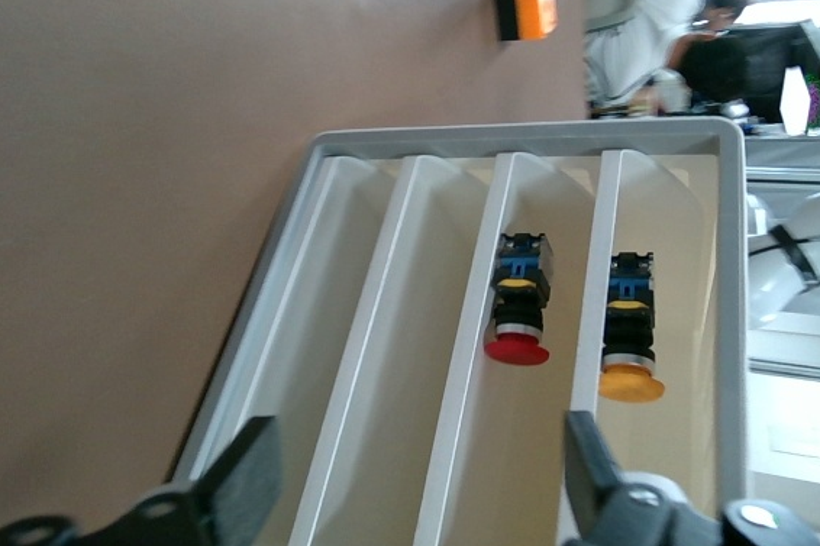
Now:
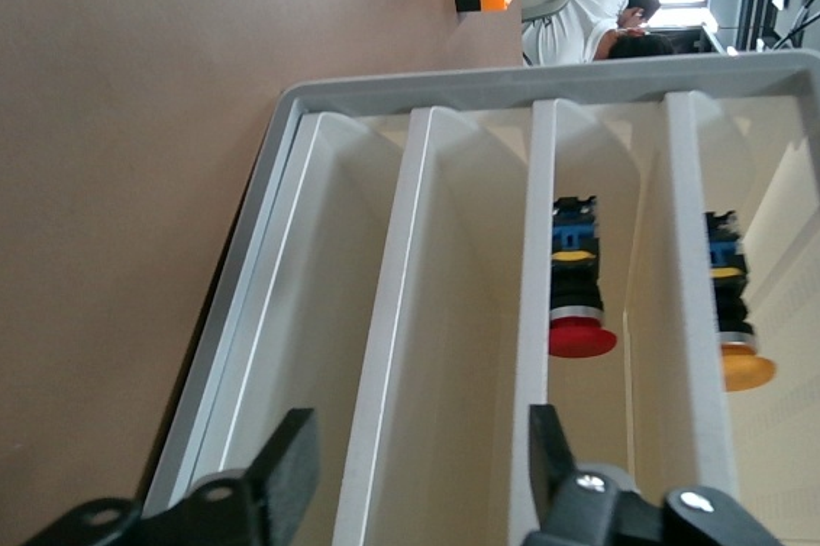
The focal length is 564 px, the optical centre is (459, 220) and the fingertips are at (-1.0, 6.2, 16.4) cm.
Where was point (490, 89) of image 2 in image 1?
[466, 142]
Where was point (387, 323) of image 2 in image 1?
[362, 336]
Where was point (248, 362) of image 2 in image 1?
[259, 364]
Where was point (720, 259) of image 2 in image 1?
[632, 293]
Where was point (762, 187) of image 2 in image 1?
[709, 227]
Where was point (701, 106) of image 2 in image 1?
[634, 162]
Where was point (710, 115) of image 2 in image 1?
[643, 168]
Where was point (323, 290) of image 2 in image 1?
[334, 301]
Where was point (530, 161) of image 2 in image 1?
[486, 205]
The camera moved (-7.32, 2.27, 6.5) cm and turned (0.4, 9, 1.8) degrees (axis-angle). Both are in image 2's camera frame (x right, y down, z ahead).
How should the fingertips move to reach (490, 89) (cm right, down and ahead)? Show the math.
Match in image 1: (466, 142)
Lens distortion: small
With the camera's turn undone = (466, 142) rotated by (-0.4, -9, -1.8) degrees = (374, 146)
Shift in x = 374 − 490 = -116 px
Pixels from centre = 374 − 459 = -85 px
Depth = (focal length × move right − pixels from centre × move ahead) ÷ shift = (564 × (-7.32) − (-85) × 6.5) ÷ (-116) = (-4128.48 − (-552.5)) ÷ (-116) = -3575.98 ÷ (-116) = 30.8 cm
Right of the camera = (x − centre x) × depth ÷ focal length = (490 − 459) × 30.8 ÷ 564 = 1.7 cm
Down from the camera = (y − centre y) × depth ÷ focal length = (89 − 220) × 30.8 ÷ 564 = -7.2 cm
Offset = (right, down, depth) − fingertips = (1.7, -7.2, 30.8) − (-1.0, 6.2, 16.4) = (2.7, -13.4, 14.4) cm
Is that point where the fingertips would close? no
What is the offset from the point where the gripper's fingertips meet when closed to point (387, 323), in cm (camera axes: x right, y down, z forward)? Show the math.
Match in image 1: (362, 336)
Lens distortion: small
With the camera's turn undone = (362, 336) rotated by (-0.4, -9, -1.8) degrees = (271, 349)
Shift in x = 271 − 387 = -116 px
Pixels from centre = 271 − 459 = -188 px
Depth = (focal length × move right − pixels from centre × move ahead) ÷ shift = (564 × (-7.32) − (-188) × 6.5) ÷ (-116) = (-4128.48 − (-1222)) ÷ (-116) = -2906.48 ÷ (-116) = 25.1 cm
Right of the camera = (x − centre x) × depth ÷ focal length = (387 − 459) × 25.1 ÷ 564 = -3.2 cm
Down from the camera = (y − centre y) × depth ÷ focal length = (323 − 220) × 25.1 ÷ 564 = 4.6 cm
Offset = (right, down, depth) − fingertips = (-3.2, 4.6, 25.1) − (-1.0, 6.2, 16.4) = (-2.2, -1.6, 8.7) cm
Is that point where the fingertips would close? no
